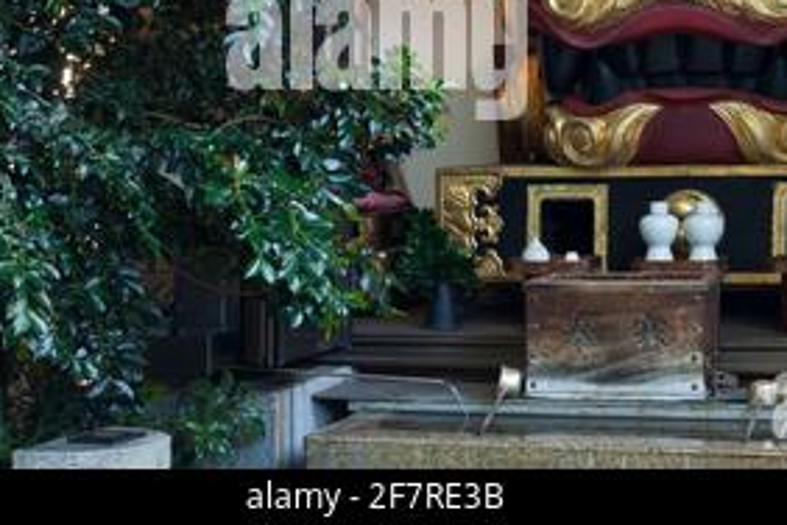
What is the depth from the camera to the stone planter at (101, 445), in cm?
400.8
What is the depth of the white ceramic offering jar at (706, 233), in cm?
562.9
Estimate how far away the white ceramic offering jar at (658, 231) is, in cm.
556.6
